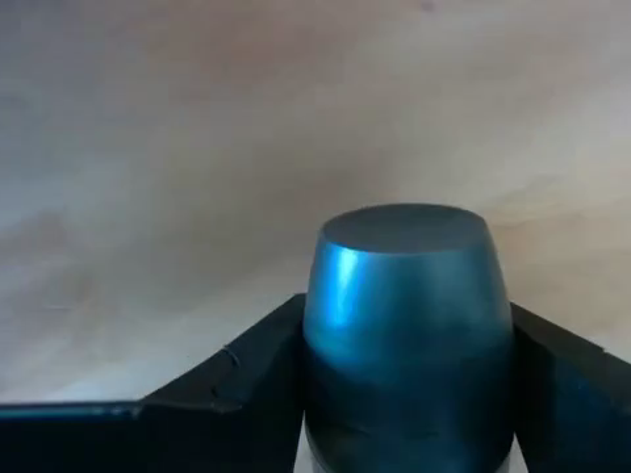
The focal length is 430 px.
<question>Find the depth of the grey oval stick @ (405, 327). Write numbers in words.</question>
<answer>seventy-two millimetres</answer>
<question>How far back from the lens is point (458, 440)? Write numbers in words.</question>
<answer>seventy-five millimetres</answer>
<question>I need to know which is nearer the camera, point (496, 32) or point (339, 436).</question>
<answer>point (339, 436)</answer>
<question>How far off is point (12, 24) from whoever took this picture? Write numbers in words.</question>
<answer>one hundred fourteen millimetres</answer>
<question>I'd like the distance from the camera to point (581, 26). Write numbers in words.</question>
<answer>one hundred ten millimetres</answer>
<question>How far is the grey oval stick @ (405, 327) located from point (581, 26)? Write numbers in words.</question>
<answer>one hundred one millimetres</answer>
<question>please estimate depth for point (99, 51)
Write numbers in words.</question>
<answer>one hundred fourteen millimetres</answer>
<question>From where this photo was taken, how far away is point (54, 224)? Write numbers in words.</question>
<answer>one hundred eighteen millimetres</answer>
